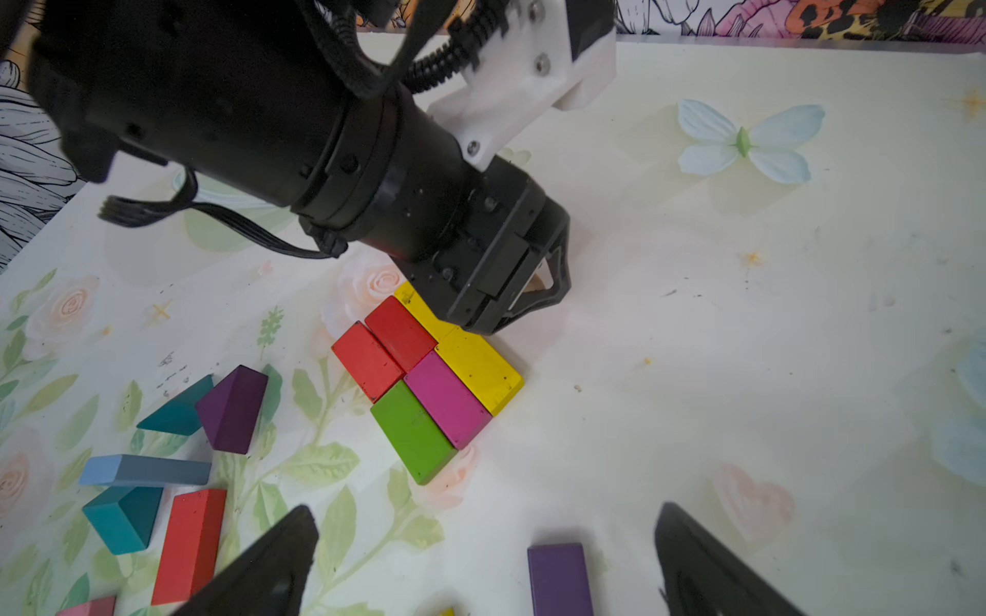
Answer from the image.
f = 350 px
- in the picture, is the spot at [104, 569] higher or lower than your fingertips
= lower
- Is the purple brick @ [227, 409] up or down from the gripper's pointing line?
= down
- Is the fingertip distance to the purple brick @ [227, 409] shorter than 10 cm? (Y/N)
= N
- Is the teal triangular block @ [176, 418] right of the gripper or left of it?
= left
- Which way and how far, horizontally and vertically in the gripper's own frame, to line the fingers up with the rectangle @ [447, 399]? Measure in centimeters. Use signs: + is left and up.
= 2.6, -5.7
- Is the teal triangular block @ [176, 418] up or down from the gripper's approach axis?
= down
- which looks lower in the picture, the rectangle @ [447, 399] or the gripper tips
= the gripper tips
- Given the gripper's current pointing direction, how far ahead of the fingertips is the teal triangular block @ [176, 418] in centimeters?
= 13.7
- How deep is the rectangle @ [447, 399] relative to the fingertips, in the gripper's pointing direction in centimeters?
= 12.1
